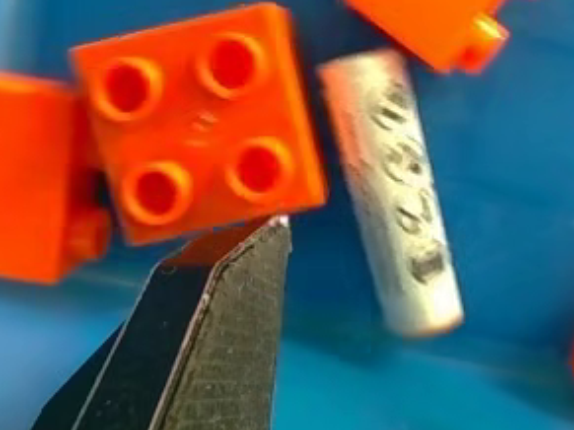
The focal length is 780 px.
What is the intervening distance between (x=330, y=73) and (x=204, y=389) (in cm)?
7.0

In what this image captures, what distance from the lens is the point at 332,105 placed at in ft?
0.423

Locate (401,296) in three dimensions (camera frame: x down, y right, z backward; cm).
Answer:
(1.4, 1.9, -13.1)

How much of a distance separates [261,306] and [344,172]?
5.6 cm

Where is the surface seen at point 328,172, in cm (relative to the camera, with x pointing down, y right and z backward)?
(-0.8, 0.8, -14.1)

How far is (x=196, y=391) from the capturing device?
2.71 inches

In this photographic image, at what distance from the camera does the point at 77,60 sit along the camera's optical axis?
0.397 feet

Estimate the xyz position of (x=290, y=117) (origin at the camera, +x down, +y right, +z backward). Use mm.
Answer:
(-15, 1, -120)

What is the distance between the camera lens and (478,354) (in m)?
0.143

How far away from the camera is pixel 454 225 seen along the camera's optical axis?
0.140m

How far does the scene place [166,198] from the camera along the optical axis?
124mm

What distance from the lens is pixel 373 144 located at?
5.00 inches

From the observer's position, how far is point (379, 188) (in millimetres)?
128

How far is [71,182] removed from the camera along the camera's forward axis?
128mm

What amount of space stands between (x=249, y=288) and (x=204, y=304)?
0.012 meters

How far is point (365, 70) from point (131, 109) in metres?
0.037

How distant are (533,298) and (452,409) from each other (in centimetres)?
2.7
